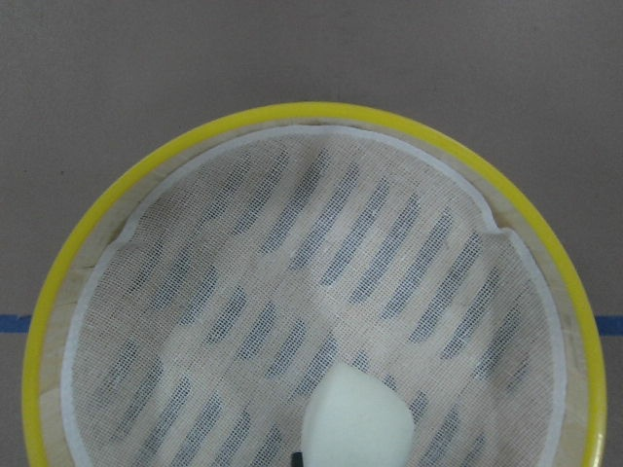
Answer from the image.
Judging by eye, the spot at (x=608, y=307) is 22 centimetres from the camera.
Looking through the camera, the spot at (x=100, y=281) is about 20 centimetres away.
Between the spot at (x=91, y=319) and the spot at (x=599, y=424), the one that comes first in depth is the spot at (x=599, y=424).
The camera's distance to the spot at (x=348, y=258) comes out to 21 centimetres.
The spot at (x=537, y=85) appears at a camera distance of 23 centimetres.
